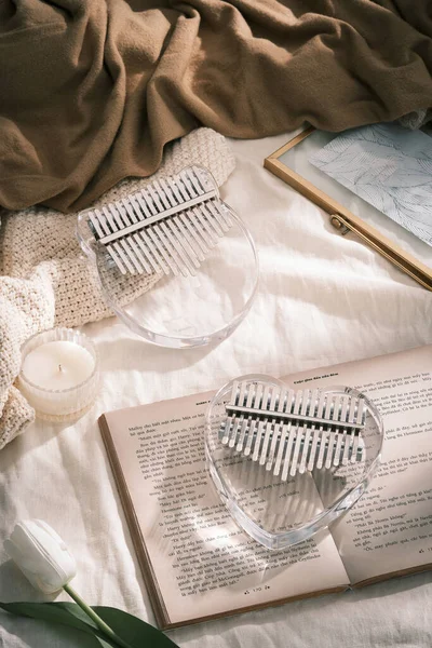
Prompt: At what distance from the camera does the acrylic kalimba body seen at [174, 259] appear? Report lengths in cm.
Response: About 110.3 centimeters

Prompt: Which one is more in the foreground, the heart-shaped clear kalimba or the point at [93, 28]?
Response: The heart-shaped clear kalimba

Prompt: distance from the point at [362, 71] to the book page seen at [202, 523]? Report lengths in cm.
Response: About 51.7 centimeters

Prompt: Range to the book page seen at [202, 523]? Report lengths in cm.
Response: About 99.0 centimeters

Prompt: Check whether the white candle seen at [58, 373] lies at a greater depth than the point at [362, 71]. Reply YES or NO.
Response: NO

